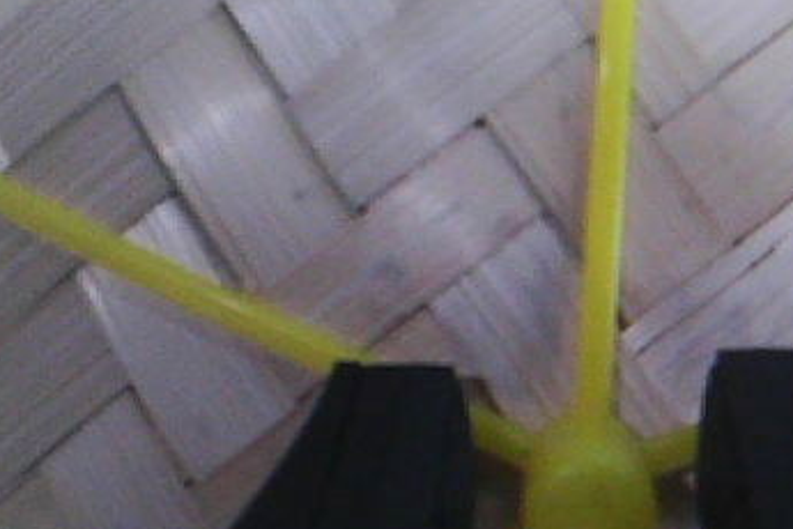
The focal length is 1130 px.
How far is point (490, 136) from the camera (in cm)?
12.9
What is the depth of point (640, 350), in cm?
12.6
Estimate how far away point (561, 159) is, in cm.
12.9
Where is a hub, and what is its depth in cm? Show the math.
Location: (587, 514)
Edges: (525, 499), (653, 499)
Apparent size = 653 - 525 = 128 px
Real size ~ 1.3 cm
Distance = focal length * real size / apparent size = 1130 * 1.3 / 128 = 11.5 cm
